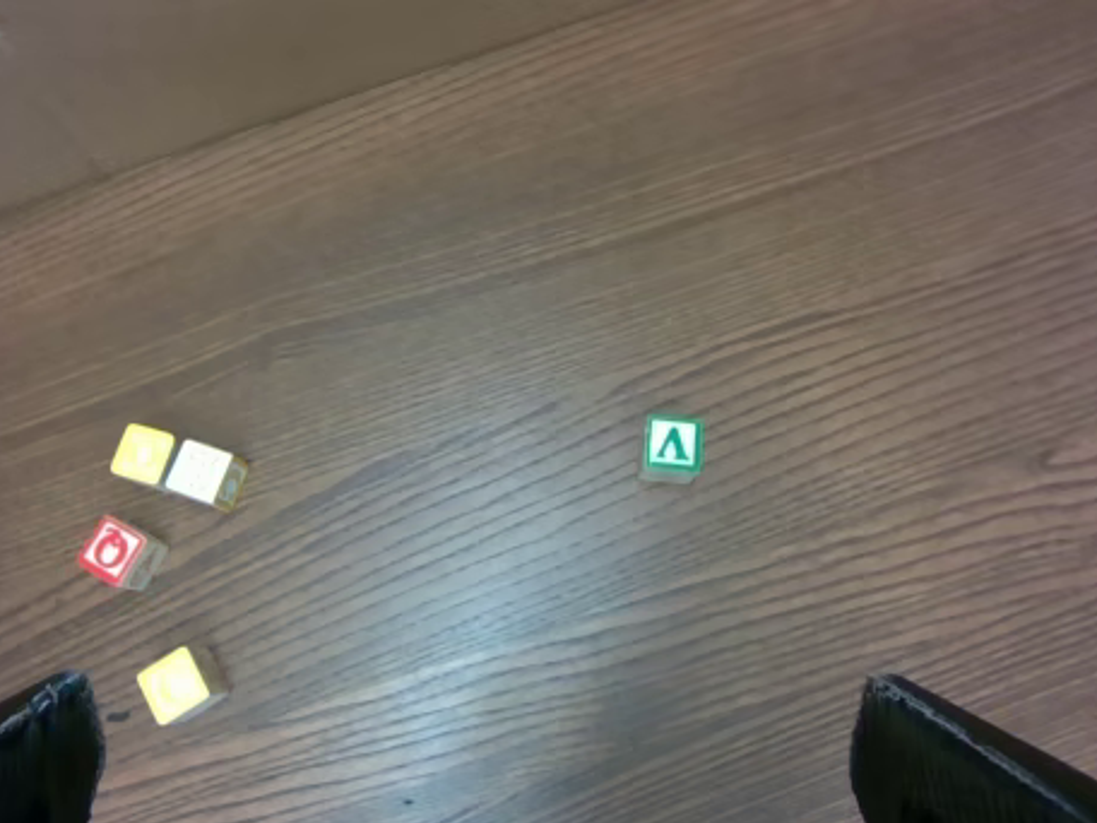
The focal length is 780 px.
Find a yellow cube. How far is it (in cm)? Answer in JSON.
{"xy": [181, 682], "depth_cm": 40.1}
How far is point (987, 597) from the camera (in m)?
0.41
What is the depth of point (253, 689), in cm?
42.6
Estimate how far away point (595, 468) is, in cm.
44.4
